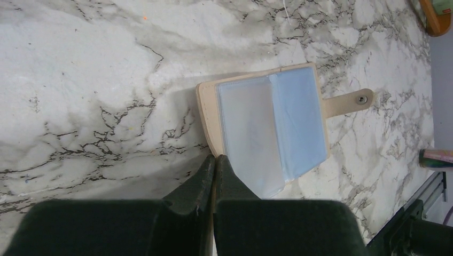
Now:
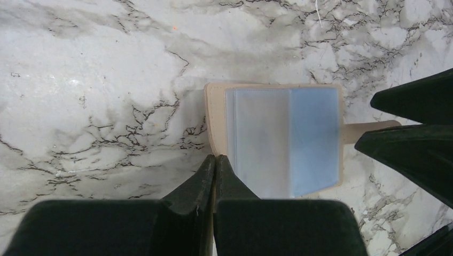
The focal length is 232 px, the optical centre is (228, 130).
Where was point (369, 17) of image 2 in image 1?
[328, 17]
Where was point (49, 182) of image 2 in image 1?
out of view
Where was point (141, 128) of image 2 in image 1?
[112, 134]
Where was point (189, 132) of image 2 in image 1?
[169, 135]
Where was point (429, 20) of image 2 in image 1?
[374, 23]
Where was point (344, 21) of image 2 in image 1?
[308, 19]
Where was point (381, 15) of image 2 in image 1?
[337, 16]
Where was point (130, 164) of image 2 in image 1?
[101, 177]
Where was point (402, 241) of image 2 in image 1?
[372, 227]
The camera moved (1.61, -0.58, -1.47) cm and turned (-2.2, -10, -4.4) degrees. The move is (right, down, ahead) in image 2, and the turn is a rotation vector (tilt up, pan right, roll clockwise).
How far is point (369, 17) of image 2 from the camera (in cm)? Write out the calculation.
In image 1: (328, 17)
Lens distortion: small
With the camera's turn undone = (328, 17) rotated by (2.2, 10, 4.4) degrees = (394, 4)
Shift in x = 394 - 369 = 25 px
Pixels from centre = 394 - 228 = 166 px
Depth = (focal length * move right - pixels from centre * move ahead) / shift = (232 * 1.61 - 166 * (-1.47)) / 25 = (373.52 - (-244.02)) / 25 = 617.54 / 25 = 24.7 cm
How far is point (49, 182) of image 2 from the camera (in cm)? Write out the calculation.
In image 1: out of view, so can't triangulate
Estimated depth ~ 12.7 cm
